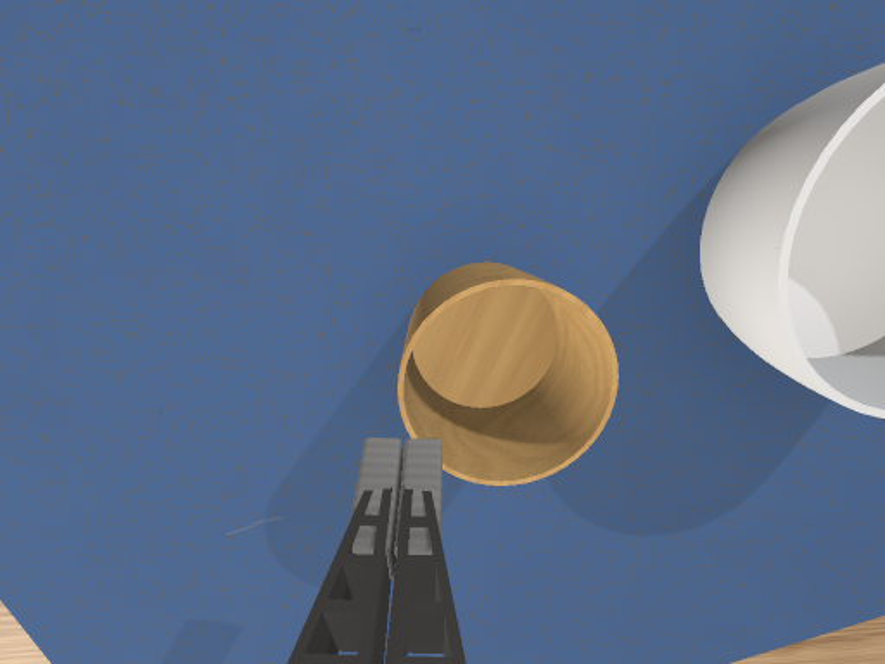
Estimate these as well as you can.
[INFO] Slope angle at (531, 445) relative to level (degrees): 87
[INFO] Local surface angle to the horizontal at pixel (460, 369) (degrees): 0
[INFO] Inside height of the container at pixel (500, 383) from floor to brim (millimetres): 47
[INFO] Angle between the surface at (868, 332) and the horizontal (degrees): 1
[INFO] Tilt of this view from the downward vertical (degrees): 17
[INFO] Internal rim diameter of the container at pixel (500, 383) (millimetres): 61
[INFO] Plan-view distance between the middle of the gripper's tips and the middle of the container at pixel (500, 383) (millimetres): 31
